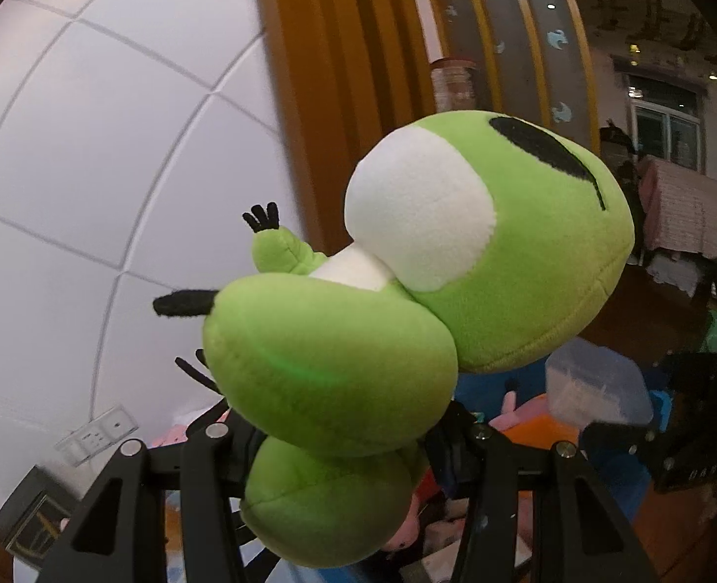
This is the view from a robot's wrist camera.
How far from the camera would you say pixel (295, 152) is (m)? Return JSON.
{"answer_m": 0.624}
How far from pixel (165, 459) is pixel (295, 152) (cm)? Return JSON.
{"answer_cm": 67.3}
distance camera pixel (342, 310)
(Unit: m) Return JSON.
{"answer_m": 0.062}
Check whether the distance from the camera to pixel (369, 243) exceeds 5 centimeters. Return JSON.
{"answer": true}
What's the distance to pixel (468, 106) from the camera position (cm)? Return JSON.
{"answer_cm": 93.4}
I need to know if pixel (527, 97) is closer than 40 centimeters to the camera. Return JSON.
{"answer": false}
